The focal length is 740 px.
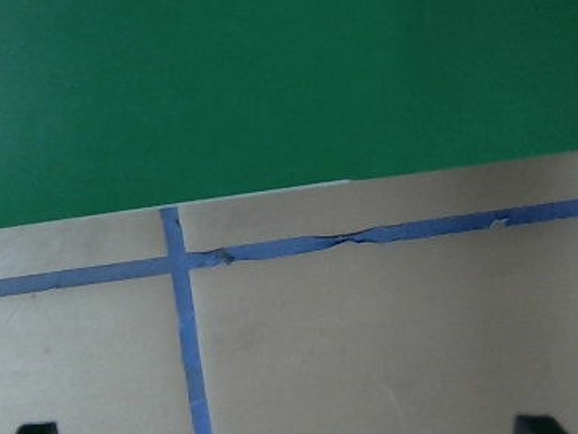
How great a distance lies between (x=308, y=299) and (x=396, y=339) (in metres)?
0.06

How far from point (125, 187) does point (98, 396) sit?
0.16 meters

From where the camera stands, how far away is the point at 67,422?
0.43 meters

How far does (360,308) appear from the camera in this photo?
429 millimetres

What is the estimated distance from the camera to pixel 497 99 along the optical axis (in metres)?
0.33

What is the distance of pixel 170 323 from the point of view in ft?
1.38

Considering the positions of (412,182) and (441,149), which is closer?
(441,149)

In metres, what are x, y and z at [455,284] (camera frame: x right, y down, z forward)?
(0.094, 0.038, 0.431)

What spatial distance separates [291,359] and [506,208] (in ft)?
0.49

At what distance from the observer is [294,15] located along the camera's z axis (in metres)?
0.31

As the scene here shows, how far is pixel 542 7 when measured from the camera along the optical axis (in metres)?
0.32

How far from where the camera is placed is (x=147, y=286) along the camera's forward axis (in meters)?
0.41

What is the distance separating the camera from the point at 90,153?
0.32 metres

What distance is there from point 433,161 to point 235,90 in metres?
0.09

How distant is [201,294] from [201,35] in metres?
0.16

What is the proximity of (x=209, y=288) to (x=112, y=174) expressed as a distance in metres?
0.12

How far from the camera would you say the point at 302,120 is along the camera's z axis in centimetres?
32.5

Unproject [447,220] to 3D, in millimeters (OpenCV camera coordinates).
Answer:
(88, 2, 420)

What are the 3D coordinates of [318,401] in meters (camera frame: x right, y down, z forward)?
(0.017, 0.107, 0.442)
